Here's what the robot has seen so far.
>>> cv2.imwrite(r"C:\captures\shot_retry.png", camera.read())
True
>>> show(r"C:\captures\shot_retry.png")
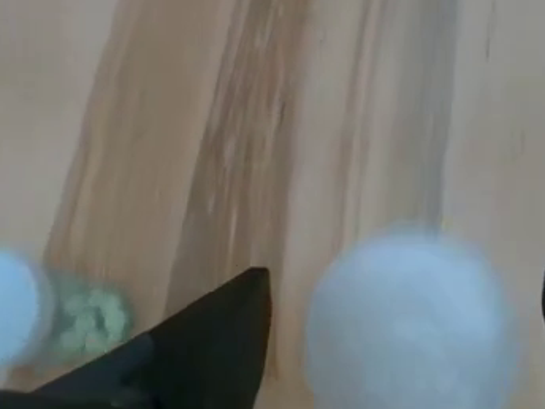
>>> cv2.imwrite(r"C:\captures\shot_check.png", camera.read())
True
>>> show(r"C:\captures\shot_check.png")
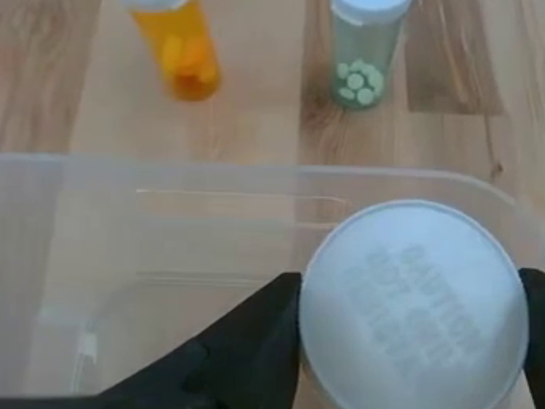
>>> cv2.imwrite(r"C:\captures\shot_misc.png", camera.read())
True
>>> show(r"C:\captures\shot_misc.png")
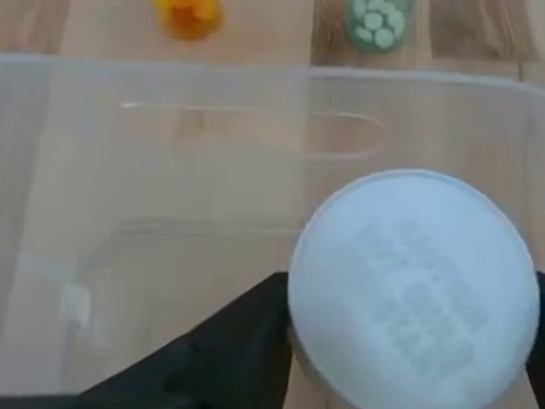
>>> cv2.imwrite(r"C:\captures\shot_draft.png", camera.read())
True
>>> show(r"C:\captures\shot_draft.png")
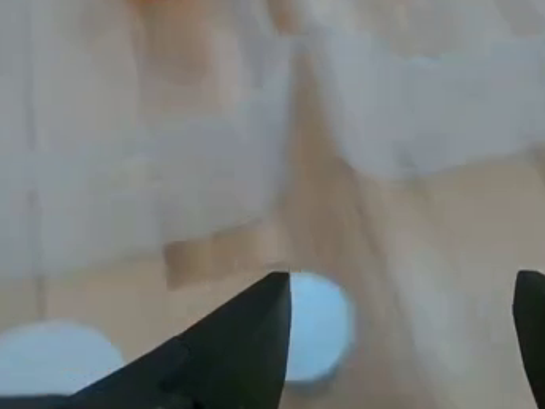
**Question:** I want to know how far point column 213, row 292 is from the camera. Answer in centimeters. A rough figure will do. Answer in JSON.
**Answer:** {"estimate_cm": 19}

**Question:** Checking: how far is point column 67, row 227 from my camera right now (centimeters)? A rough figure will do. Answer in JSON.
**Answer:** {"estimate_cm": 21}

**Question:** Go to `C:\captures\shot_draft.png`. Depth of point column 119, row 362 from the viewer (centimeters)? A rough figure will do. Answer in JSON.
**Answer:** {"estimate_cm": 12}

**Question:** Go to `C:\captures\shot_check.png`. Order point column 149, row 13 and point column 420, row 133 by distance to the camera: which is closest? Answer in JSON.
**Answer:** {"estimate": "point column 149, row 13"}

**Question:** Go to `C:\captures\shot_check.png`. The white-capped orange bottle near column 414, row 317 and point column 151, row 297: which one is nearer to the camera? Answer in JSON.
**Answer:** {"estimate": "white-capped orange bottle near column 414, row 317"}

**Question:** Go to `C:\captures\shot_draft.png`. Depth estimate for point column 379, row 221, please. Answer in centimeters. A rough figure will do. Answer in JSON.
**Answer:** {"estimate_cm": 20}

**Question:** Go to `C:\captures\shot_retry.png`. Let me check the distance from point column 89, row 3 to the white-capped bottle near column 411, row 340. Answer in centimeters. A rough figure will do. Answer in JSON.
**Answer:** {"estimate_cm": 18}

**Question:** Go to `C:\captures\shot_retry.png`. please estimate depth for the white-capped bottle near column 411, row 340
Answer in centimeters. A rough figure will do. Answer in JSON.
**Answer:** {"estimate_cm": 10}

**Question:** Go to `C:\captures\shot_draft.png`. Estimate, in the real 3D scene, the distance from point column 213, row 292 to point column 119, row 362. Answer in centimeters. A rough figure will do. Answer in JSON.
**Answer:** {"estimate_cm": 7}

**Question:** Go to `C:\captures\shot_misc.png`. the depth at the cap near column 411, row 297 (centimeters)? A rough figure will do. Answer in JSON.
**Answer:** {"estimate_cm": 8}

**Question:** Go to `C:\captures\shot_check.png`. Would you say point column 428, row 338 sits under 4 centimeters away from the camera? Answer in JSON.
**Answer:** {"estimate": false}

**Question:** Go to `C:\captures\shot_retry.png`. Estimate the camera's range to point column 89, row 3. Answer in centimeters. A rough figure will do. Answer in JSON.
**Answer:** {"estimate_cm": 21}

